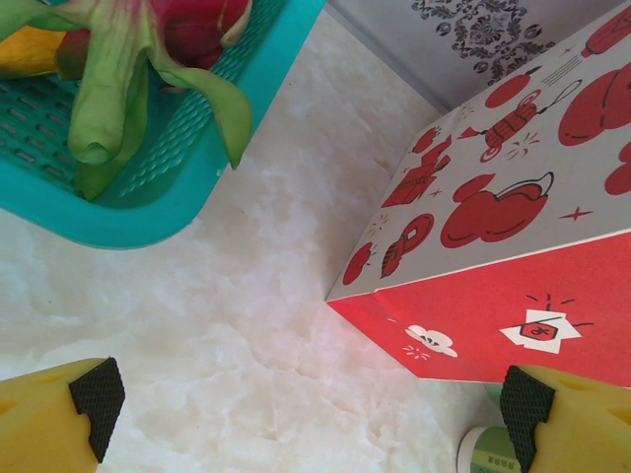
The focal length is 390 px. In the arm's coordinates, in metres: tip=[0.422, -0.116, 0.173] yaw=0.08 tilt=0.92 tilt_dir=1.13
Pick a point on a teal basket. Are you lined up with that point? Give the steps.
Teal basket: at (165, 184)
Going straight down, the gripper lands at: (157, 368)
Error right in the picture ≈ -0.028 m (measured in the arm's xy plane; from this camera angle, the point appears right of the landing spot)
Error up in the picture ≈ 0.069 m
Picture right, in the arm's axes = (cos(yaw), sin(yaw)) = (cos(0.08), sin(0.08)) = (0.997, 0.080)
Picture up, in the arm's axes = (-sin(yaw), cos(yaw)) = (-0.080, 0.997)
Move = error right · picture right + error up · picture up = -0.028 · (0.997, 0.080) + 0.069 · (-0.080, 0.997) = (-0.033, 0.067) m
Target = tip + move = (0.422, -0.116) + (-0.033, 0.067) = (0.389, -0.049) m
Distance to move = √((-0.033)² + 0.067²) = 0.075 m
Lined up (within 0.02 m)? 0.075 ≥ 0.02, so no
